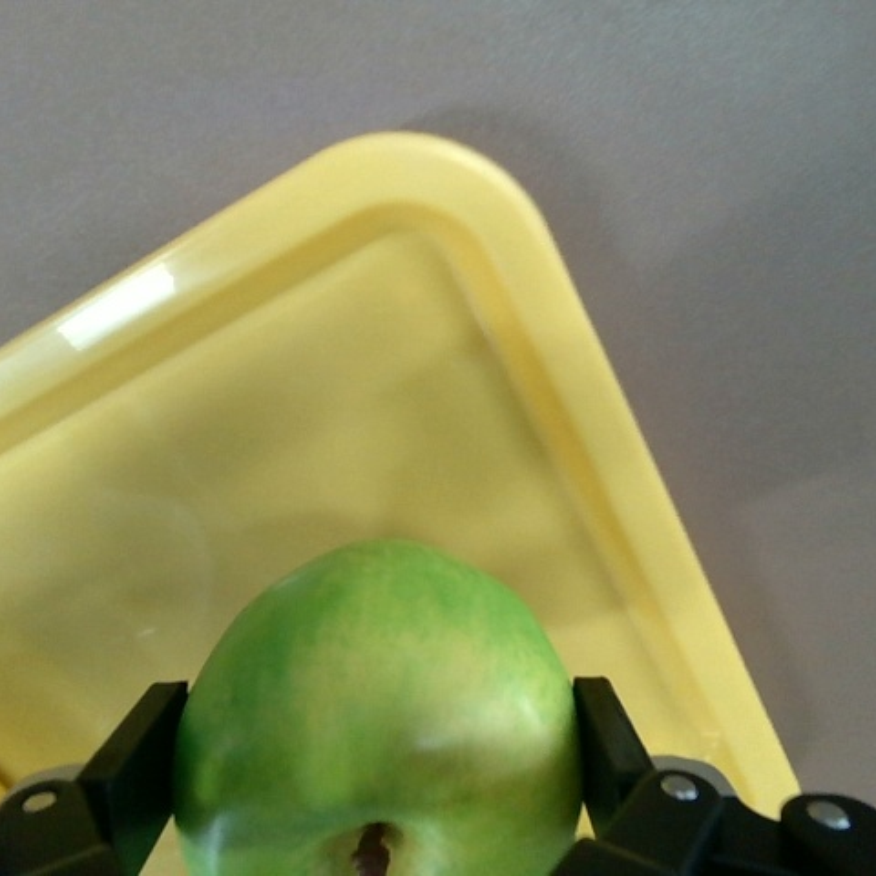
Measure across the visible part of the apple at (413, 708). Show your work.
Real size ≈ 7.3 cm
Opposite edges: (185, 708), (573, 708)
Size in pixels = 573 - 185 = 388 px
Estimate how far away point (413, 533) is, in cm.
21.4
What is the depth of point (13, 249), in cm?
18.7
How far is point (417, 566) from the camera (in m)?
0.14
